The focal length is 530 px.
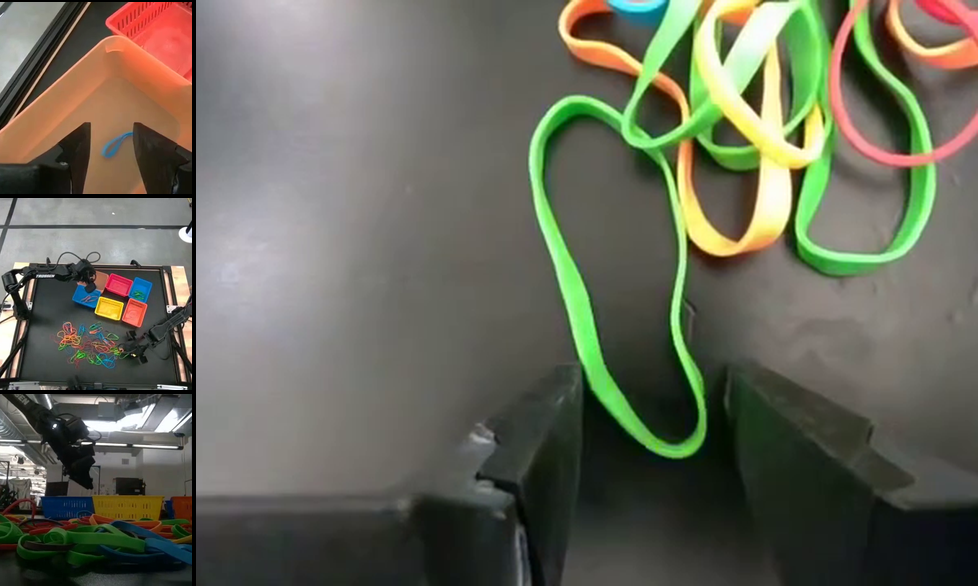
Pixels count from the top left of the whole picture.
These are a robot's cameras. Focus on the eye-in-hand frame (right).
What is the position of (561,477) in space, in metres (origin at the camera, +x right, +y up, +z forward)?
(-0.003, -0.026, 0.074)

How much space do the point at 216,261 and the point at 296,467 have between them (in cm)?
5.1

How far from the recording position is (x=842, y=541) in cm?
6.2

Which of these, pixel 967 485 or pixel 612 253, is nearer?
pixel 967 485

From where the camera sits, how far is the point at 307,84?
12.5 centimetres

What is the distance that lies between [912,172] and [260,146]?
0.142m

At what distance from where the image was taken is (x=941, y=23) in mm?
101

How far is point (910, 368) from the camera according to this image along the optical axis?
0.096m

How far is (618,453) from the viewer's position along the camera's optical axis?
4.11 inches

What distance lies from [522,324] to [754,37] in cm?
6.9

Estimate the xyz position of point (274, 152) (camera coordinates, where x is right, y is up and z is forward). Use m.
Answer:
(-0.072, 0.033, 0.125)

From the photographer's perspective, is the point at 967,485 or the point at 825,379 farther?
the point at 825,379

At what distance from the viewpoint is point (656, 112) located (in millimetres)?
110

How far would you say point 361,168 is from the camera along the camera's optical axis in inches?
4.74

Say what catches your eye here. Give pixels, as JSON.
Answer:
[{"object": "long green rubber band", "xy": [656, 440]}]

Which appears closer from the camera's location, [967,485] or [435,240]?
[967,485]

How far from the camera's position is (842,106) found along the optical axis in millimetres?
98

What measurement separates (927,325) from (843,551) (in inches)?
2.12
